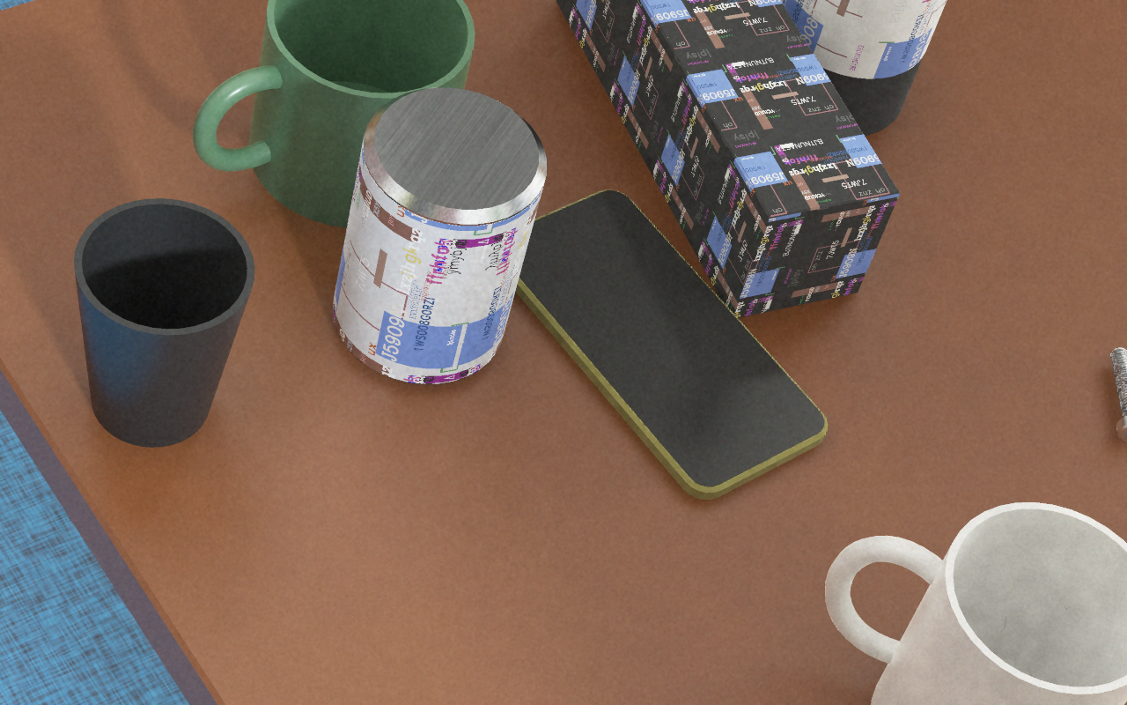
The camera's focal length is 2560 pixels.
What is the longest dimension of the cup at (161, 289)? Answer: Around 9.9 cm
Length of the can at (437, 234) (longest side)? Answer: Around 12.5 cm
How far off is the phone at (664, 346) from whoever took this picture? Answer: Around 110.5 cm
